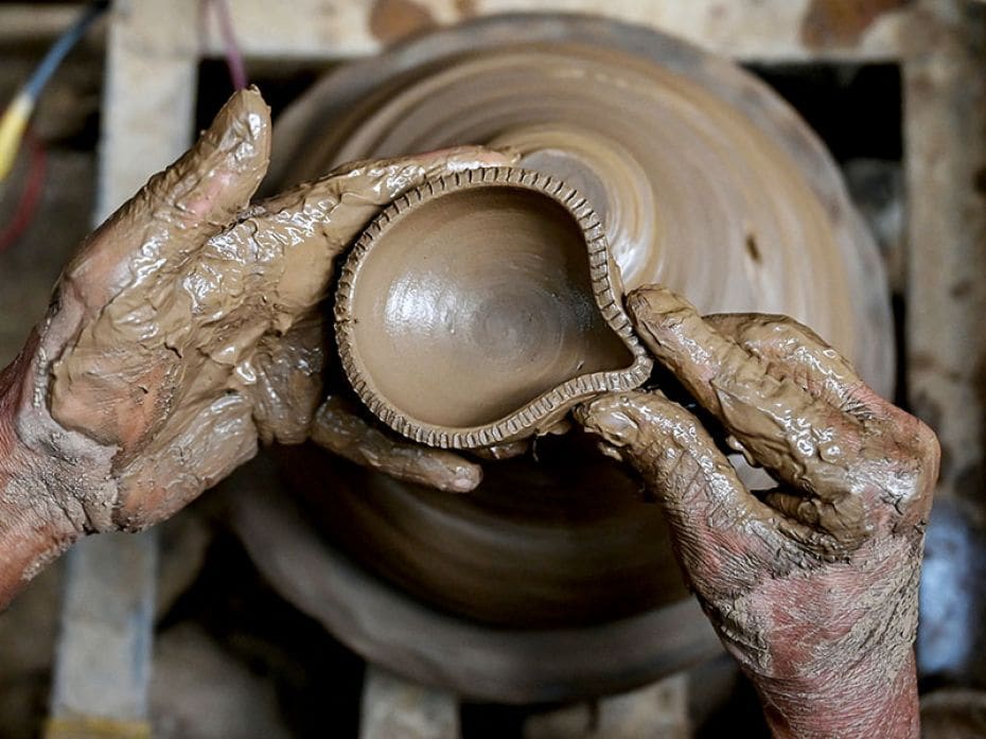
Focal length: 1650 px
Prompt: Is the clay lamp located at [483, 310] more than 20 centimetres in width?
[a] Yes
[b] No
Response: b

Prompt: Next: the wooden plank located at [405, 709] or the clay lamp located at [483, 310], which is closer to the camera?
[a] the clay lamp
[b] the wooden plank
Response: a

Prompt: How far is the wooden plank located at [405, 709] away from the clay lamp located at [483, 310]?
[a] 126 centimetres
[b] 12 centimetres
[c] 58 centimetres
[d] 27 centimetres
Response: d

